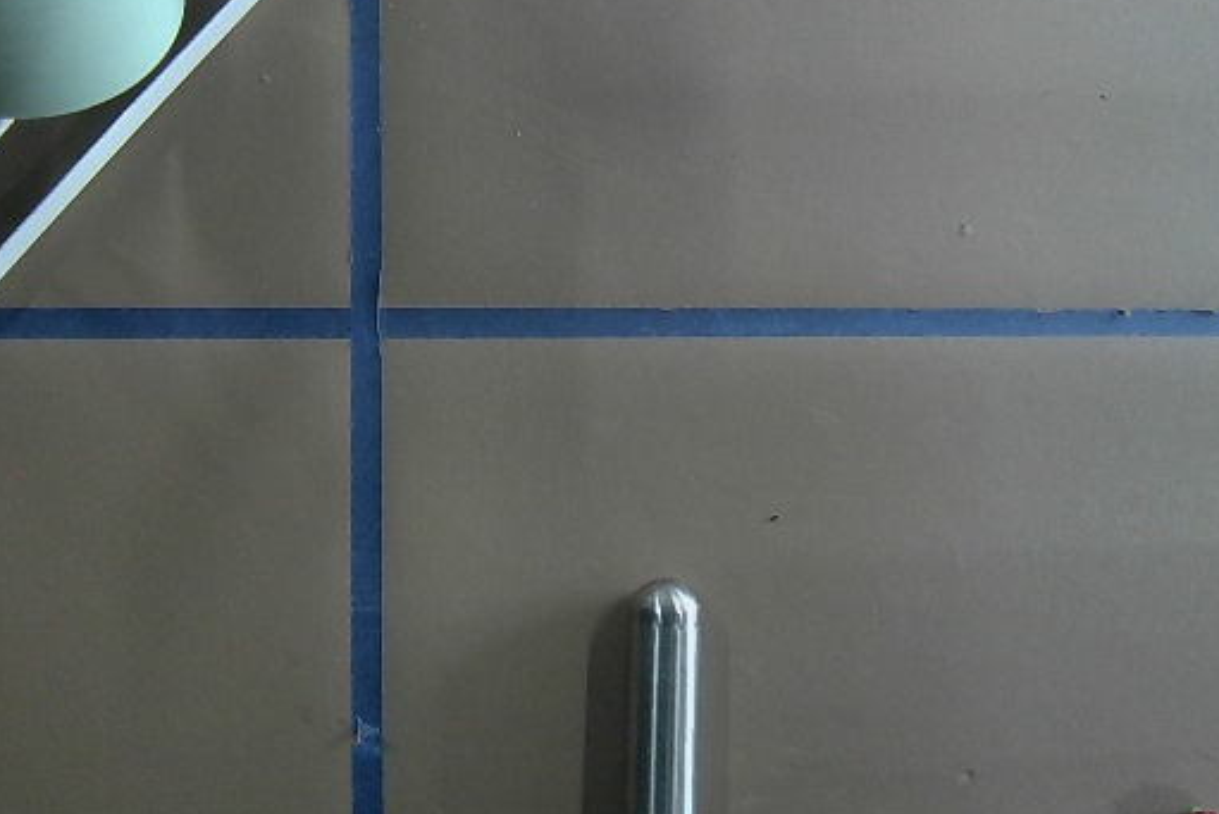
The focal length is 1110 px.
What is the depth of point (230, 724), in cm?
35.4
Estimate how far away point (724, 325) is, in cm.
37.8
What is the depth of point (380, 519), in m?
0.361
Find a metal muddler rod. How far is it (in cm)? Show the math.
Pixel: (666, 609)
Edges: (632, 749), (696, 749)
Span in pixels = 696 - 632 = 64 px
Actual span ≈ 2.1 cm
Distance = focal length · actual span / span in pixels = 1110 · 2.1 / 64 = 36.4 cm
